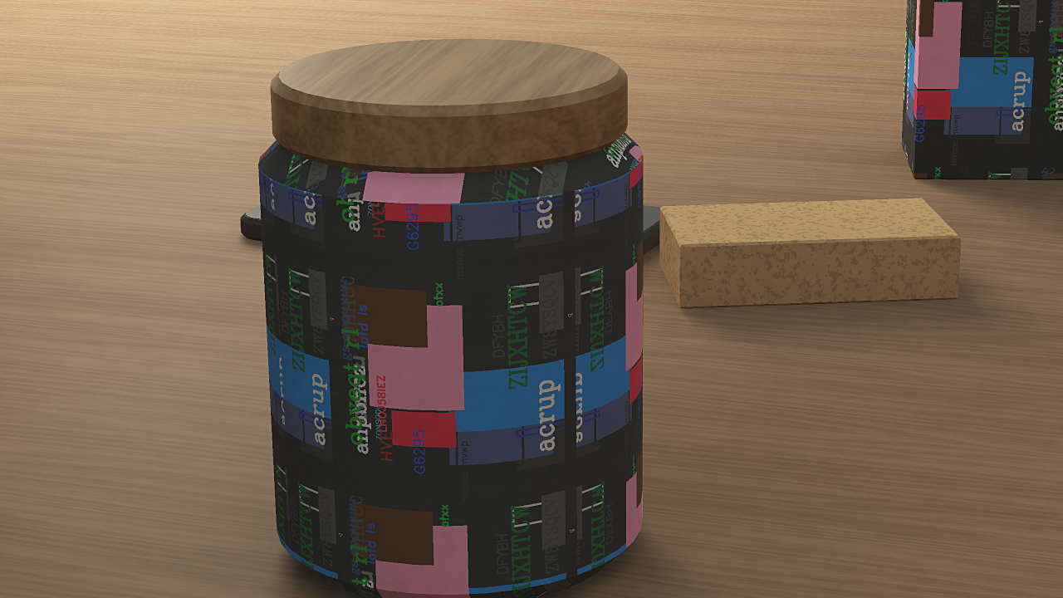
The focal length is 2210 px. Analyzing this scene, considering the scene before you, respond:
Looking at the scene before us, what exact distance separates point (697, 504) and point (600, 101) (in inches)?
4.87

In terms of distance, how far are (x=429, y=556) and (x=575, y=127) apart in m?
0.101

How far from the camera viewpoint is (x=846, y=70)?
1.087 meters

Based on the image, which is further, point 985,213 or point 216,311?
point 985,213

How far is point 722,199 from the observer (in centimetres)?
84.9

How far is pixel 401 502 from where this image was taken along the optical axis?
1.605 feet

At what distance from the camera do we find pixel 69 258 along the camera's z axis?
0.782 meters

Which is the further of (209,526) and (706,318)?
(706,318)

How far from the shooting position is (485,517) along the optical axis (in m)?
0.489

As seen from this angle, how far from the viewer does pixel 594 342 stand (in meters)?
0.491

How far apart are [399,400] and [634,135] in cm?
48.8

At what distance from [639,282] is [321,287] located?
7.5 cm

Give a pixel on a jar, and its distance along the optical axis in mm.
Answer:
(454, 316), 475 mm

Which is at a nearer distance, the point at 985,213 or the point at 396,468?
the point at 396,468

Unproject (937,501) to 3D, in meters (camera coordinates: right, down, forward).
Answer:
(0.102, 0.051, 0.558)

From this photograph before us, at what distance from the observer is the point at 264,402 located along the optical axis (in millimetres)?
635

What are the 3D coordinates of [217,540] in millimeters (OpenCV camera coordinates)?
(-77, 59, 540)

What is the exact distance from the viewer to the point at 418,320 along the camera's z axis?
1.561 feet
